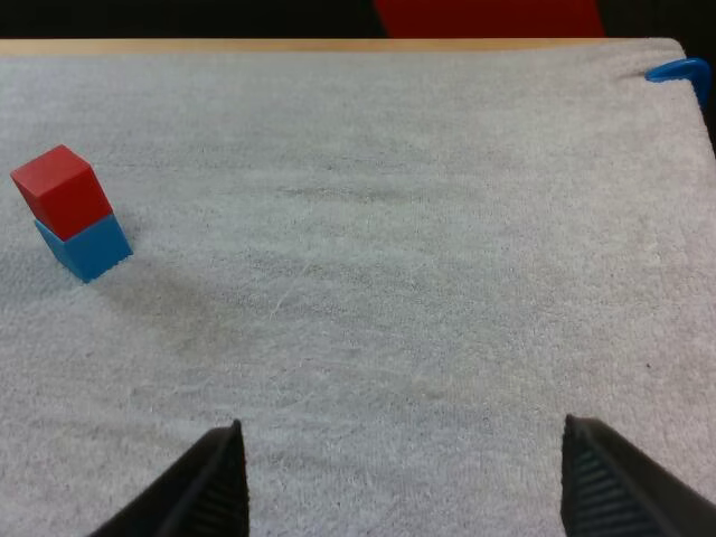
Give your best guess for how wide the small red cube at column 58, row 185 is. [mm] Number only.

46

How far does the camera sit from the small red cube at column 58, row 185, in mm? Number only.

438

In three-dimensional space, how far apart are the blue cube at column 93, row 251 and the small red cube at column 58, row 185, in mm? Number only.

56

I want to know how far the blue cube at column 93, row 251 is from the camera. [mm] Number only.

477

